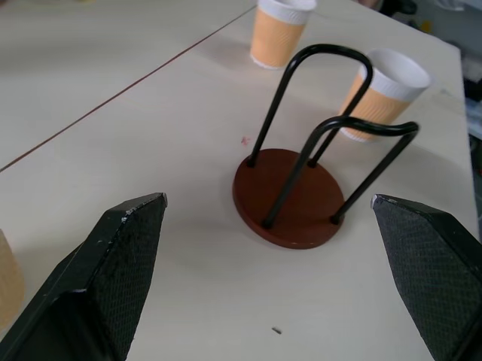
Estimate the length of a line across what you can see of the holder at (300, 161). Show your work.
Actual size ≈ 14.8 cm
Edges: (248, 225), (372, 74)
Apparent size = √((372 - 248)² + (225 - 74)²) = 195 px
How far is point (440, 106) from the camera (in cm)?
46.4
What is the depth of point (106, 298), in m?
0.06
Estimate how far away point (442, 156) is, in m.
0.38
